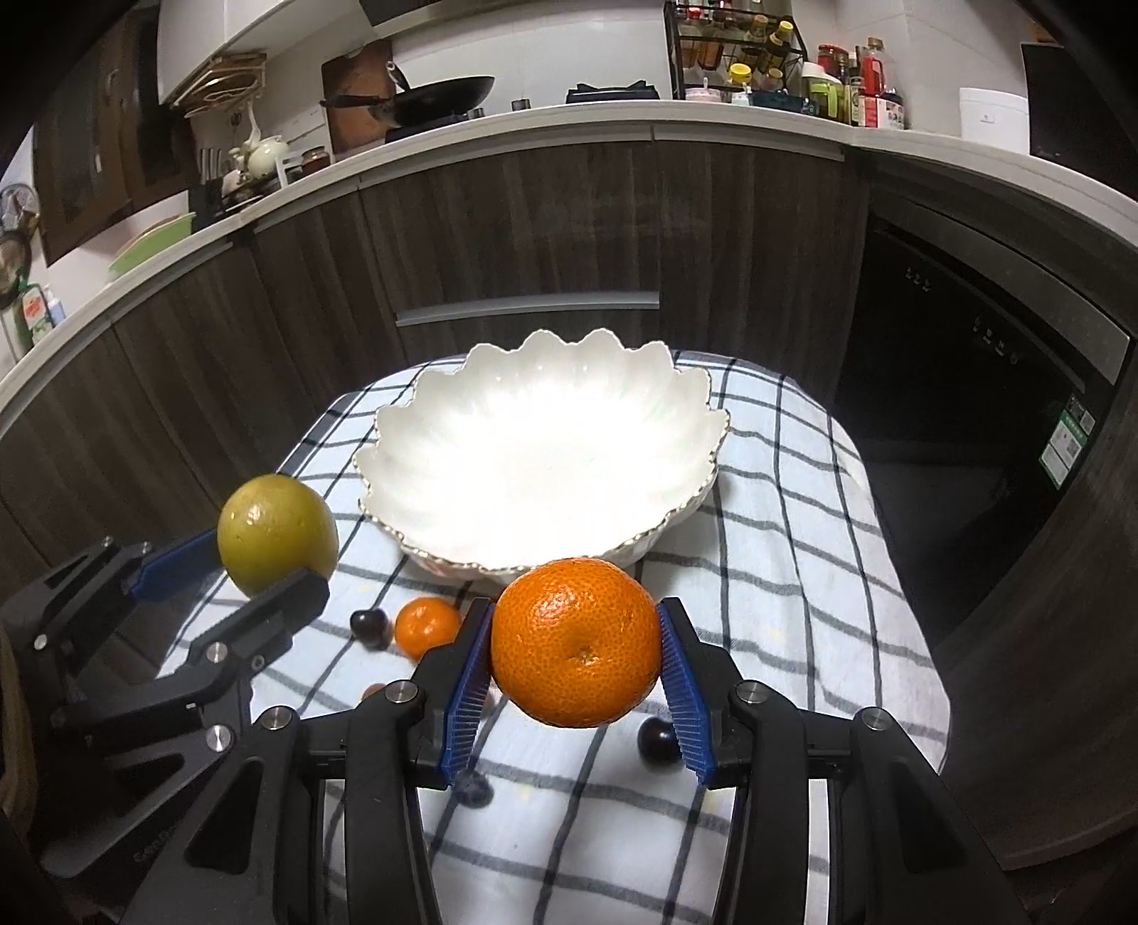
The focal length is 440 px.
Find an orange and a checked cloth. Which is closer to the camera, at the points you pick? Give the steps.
Orange: at (575, 630), depth ≈ 9.7 cm
Checked cloth: at (780, 573), depth ≈ 26.7 cm
Comparison: 9.7 < 26.7
Closer: orange
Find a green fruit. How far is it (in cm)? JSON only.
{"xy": [274, 525], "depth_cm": 11.5}
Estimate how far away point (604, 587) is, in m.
0.10
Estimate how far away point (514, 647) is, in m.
0.10
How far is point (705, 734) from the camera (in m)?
0.07
